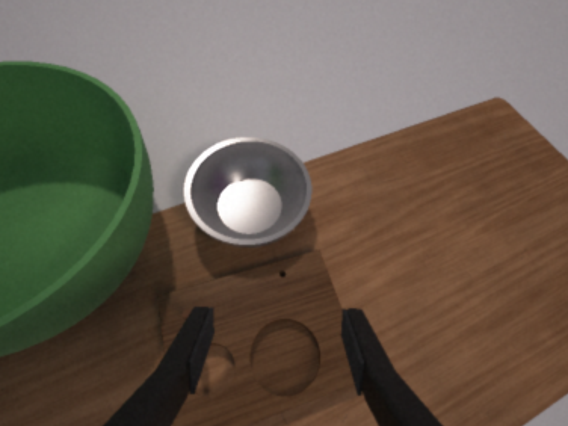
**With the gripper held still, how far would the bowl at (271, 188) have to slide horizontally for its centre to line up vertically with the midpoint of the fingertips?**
11.1 cm

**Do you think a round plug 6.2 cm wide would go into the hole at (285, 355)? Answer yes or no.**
no

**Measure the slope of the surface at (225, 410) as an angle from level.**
0°

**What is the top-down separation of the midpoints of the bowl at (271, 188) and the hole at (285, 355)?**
11.1 cm

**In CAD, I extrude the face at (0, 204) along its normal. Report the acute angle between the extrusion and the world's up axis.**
0°

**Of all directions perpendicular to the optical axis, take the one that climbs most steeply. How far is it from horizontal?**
28°

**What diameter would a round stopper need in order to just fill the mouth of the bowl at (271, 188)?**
8.3 cm

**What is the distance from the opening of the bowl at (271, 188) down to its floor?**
2.8 cm

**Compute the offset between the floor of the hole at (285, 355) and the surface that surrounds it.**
0.7 cm

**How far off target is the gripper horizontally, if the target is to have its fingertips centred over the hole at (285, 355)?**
0.9 cm

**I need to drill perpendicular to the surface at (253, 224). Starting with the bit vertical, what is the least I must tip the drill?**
1°

